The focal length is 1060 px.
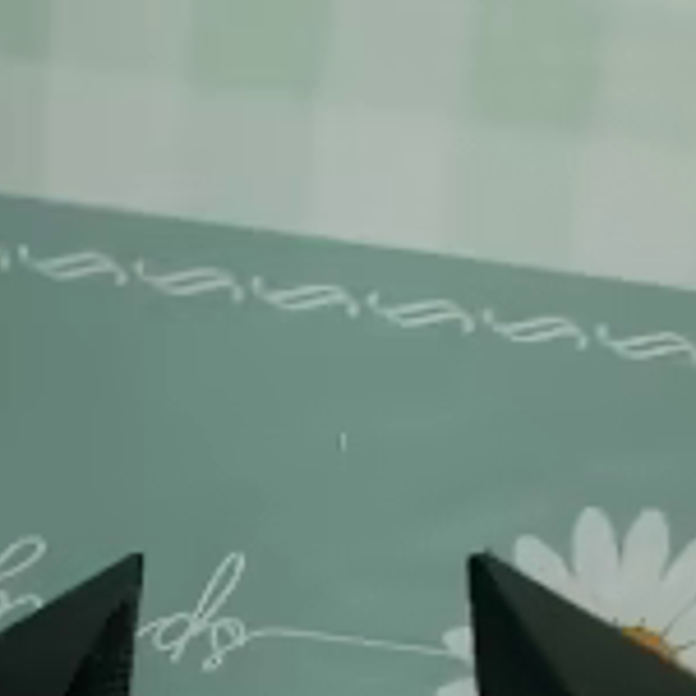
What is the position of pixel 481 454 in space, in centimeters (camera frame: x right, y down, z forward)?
(4.4, 3.5, 34.7)

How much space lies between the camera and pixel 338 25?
0.312 m

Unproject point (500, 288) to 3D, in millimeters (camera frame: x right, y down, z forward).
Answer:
(47, -19, 334)

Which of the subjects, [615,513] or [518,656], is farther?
[615,513]

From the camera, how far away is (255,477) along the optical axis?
345 millimetres

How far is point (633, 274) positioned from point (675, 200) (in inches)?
0.99

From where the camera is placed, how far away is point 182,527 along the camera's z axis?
34.8 cm

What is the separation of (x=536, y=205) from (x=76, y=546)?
0.609 feet

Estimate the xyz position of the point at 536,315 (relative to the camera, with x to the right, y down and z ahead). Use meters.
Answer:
(0.059, -0.010, 0.337)

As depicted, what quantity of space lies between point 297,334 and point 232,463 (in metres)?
0.048

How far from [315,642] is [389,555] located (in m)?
0.041

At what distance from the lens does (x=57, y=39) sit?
30.8 cm

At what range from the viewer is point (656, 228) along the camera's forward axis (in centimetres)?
33.2

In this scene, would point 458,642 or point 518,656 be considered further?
point 458,642

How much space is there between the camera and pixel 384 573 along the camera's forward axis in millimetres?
356

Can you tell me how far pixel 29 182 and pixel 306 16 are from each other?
9.6cm

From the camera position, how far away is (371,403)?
1.119 ft

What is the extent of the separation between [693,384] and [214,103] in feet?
0.577

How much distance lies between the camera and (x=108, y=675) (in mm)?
166

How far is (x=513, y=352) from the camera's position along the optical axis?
0.339 meters
